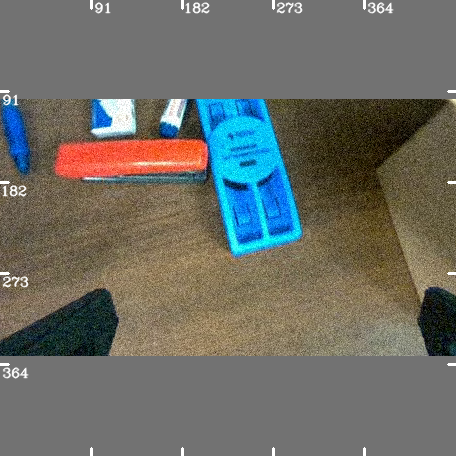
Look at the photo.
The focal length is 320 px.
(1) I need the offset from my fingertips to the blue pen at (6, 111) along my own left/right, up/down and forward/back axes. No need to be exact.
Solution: 202 mm to the left, 25 mm up and 168 mm forward in the hand's frame.
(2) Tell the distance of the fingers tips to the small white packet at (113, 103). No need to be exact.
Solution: That's about 218 mm.
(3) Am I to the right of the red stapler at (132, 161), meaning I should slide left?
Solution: yes
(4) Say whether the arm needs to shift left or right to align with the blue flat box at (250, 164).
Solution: My answer: left.
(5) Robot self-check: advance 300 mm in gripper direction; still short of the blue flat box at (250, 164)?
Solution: no
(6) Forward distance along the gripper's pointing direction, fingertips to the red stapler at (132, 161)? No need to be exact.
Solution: 128 mm more.
